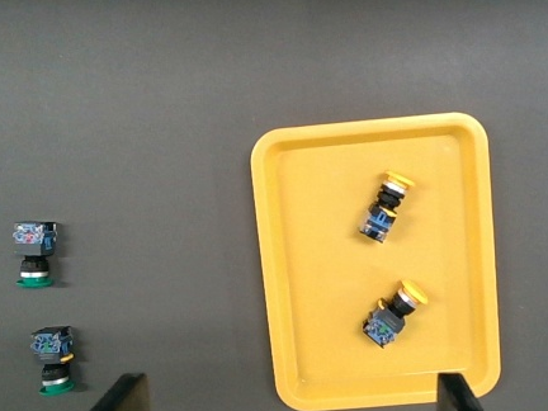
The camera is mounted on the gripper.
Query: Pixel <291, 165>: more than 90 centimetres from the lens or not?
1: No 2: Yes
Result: 1
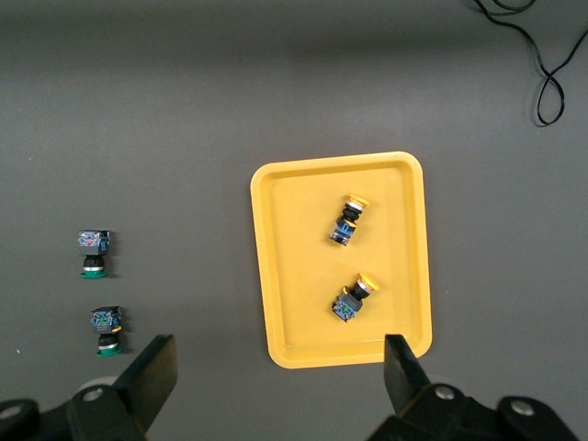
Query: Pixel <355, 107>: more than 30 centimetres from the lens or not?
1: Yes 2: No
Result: 1
